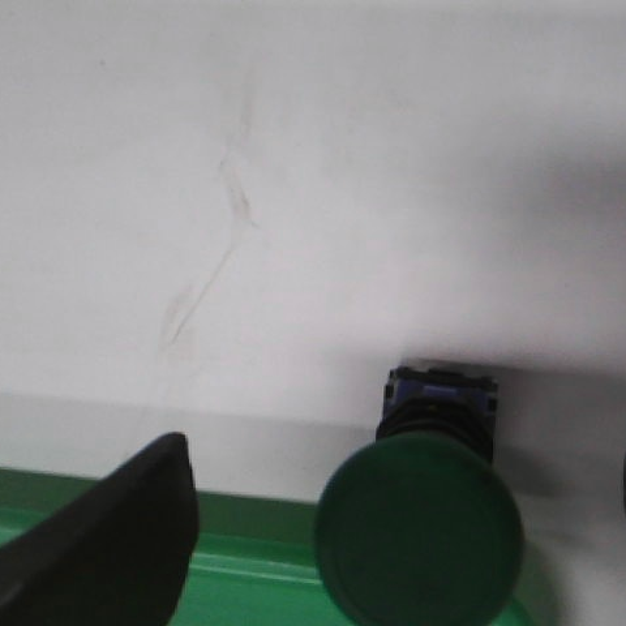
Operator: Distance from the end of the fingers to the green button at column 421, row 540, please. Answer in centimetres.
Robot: approx 1.4 cm
